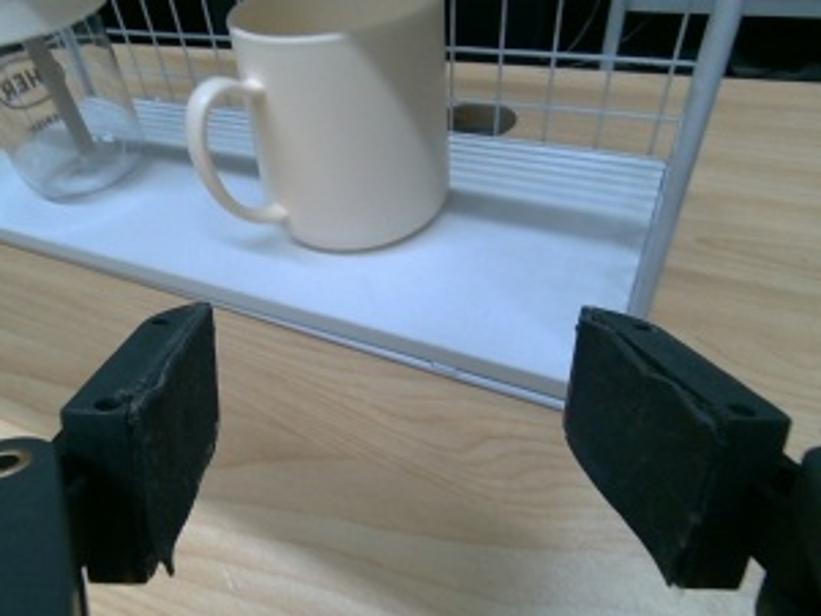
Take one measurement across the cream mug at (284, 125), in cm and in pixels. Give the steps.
True size ≈ 10.1 cm
Opposite edges: (186, 125), (445, 125)
Size in the image = 445 - 186 = 259 px
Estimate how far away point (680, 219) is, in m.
0.27
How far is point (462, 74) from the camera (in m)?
0.41
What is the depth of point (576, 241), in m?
0.24
